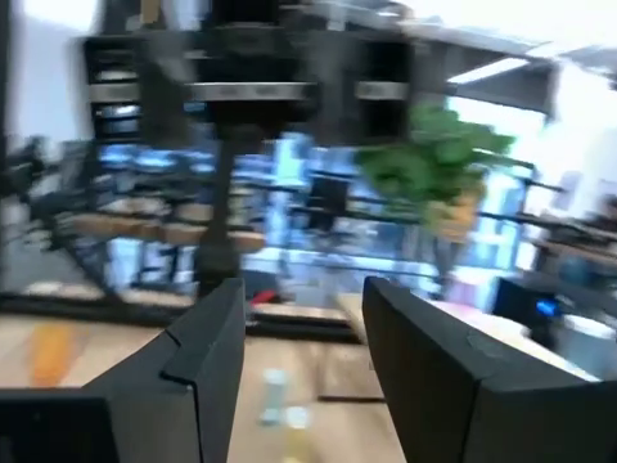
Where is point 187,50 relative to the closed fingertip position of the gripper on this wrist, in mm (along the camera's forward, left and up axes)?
(107, 66, 114)

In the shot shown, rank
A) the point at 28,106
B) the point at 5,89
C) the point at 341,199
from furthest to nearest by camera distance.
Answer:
the point at 341,199
the point at 28,106
the point at 5,89

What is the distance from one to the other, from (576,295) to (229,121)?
3.958 m

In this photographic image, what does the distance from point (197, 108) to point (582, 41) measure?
15.668 feet

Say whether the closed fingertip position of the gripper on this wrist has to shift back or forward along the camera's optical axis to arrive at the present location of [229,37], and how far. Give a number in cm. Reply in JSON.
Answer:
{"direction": "forward", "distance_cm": 11.3}

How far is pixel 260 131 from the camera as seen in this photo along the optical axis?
0.796 feet

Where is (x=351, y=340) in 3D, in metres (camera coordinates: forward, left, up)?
(0.781, -0.077, -0.200)

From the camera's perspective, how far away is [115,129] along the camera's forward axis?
21.6 cm

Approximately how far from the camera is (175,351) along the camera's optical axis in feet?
0.217

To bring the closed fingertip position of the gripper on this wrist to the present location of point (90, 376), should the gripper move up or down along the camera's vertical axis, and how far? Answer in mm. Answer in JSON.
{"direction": "down", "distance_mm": 170}

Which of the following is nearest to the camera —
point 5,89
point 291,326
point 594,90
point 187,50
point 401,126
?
point 187,50

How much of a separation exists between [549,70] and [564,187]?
1143 mm

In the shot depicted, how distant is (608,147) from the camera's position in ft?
13.897

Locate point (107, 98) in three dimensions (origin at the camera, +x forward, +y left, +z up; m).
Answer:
(0.209, 0.105, 0.070)

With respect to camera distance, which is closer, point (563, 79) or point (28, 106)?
point (28, 106)

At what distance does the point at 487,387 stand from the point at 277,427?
18.85 inches

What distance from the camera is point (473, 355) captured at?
0.222 ft

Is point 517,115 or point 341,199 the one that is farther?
point 517,115

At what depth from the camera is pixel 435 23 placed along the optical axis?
12.924 ft

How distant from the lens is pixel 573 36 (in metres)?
3.898

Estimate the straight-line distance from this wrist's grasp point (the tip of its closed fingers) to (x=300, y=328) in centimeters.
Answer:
67.7

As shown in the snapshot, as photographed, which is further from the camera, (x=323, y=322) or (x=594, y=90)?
(x=594, y=90)

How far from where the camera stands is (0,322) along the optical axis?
2.041 ft

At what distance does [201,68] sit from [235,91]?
0.075 feet

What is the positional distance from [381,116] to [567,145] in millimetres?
4783

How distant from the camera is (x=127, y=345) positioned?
24.61 inches

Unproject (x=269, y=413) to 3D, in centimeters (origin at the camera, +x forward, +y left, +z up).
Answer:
(48.8, 4.7, -21.4)
